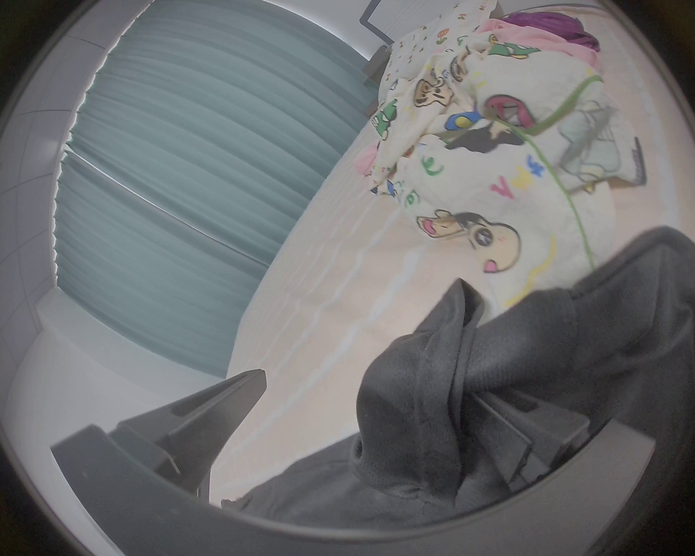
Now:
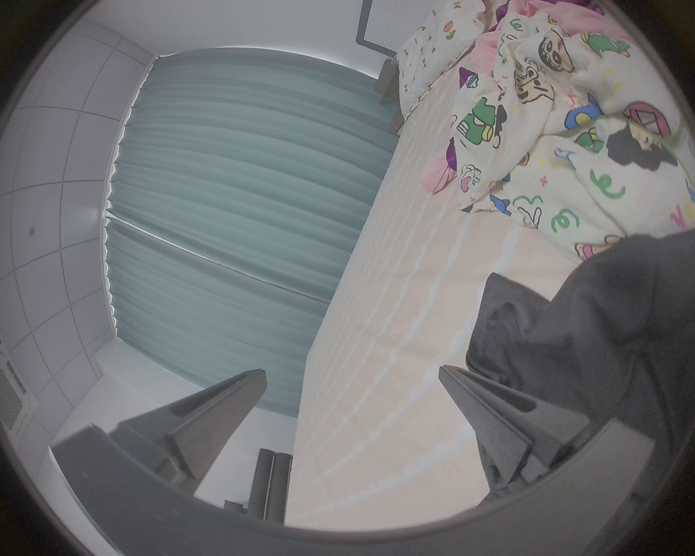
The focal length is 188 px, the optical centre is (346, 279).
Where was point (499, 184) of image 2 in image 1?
[392, 171]
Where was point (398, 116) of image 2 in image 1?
[376, 100]
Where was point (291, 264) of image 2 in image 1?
[238, 223]
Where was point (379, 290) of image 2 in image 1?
[304, 254]
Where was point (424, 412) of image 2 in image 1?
[305, 348]
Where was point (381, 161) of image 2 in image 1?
[348, 139]
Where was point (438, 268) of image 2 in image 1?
[343, 236]
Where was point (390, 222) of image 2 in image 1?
[330, 196]
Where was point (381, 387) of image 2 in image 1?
[285, 333]
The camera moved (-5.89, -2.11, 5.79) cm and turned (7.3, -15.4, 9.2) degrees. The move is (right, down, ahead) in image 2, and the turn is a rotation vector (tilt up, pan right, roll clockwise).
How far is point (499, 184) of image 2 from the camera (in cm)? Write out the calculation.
In image 1: (392, 171)
Lens distortion: too large to triangulate
Depth by eye ≈ 13.7 cm
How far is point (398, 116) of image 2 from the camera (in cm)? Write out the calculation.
In image 1: (376, 100)
Lens distortion: too large to triangulate
Depth by eye ≈ 97.8 cm
